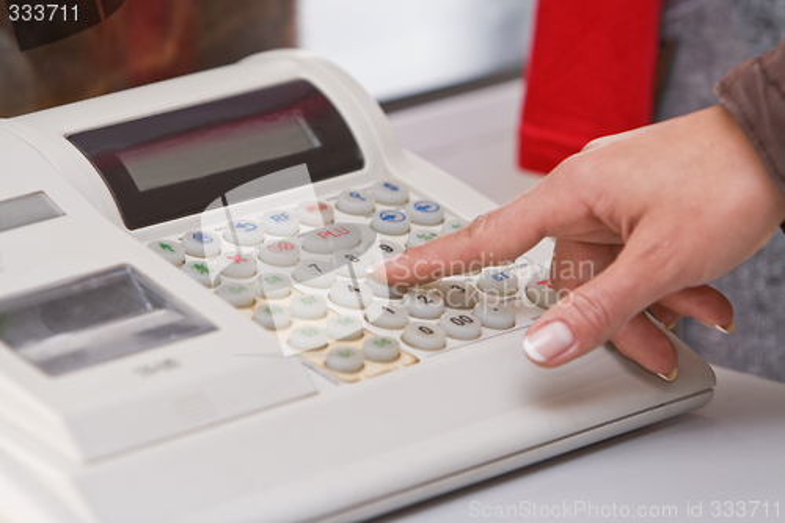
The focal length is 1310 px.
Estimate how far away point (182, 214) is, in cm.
53.5
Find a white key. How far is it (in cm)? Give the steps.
Pixel: (332, 239)
Endpoints: (303, 244), (358, 233)
Apparent size = √((358 − 303)² + (244 − 233)²) = 56 px
Real size ≈ 2.3 cm
Depth = focal length × real size ÷ apparent size = 1310 × 2.3 ÷ 56 = 53.8 cm
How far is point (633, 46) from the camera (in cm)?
73.9
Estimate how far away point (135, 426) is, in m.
0.421
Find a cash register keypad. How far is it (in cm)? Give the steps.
Pixel: (339, 288)
Endpoints: (148, 244), (528, 307)
Apparent size = √((528 − 148)² + (307 − 244)²) = 385 px
Real size ≈ 15.0 cm
Depth = focal length × real size ÷ apparent size = 1310 × 15.0 ÷ 385 = 51.0 cm
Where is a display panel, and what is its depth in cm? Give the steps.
Pixel: (219, 149)
Endpoints: (99, 171), (344, 124)
Apparent size = √((344 − 99)² + (171 − 124)²) = 249 px
Real size ≈ 10.6 cm
Depth = focal length × real size ÷ apparent size = 1310 × 10.6 ÷ 249 = 55.8 cm
